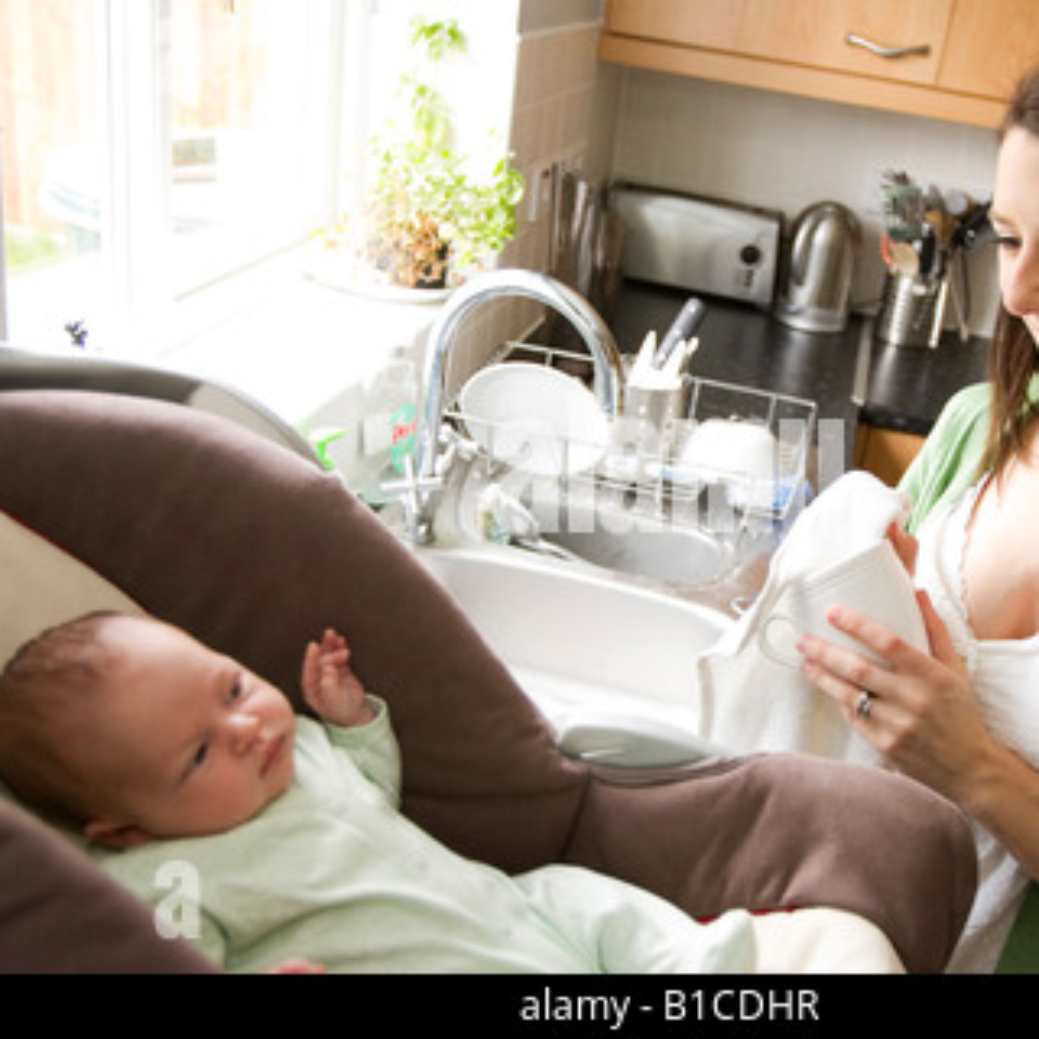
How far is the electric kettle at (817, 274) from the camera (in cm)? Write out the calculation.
Edge pixels: (828, 200), (808, 332)
Physical span ≈ 30.7 cm
Span in the image = √((828 - 808)² + (332 - 200)²) = 134 px
Focal length ≈ 1210 px
Distance = focal length · physical span / span in the image = 1210 · 30.7 / 134 = 277.2 cm
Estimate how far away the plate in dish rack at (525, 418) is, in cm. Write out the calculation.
Edge pixels: (461, 418), (608, 419)
Physical span ≈ 19.7 cm
Span in the image = √((608 - 461)² + (419 - 418)²) = 147 px
Distance = focal length · physical span / span in the image = 1210 · 19.7 / 147 = 162.2 cm
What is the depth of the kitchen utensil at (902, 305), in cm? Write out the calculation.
Edge pixels: (905, 274), (905, 348)
Physical span ≈ 16.8 cm
Span in the image = 348 - 274 = 74 px
Distance = focal length · physical span / span in the image = 1210 · 16.8 / 74 = 274.7 cm
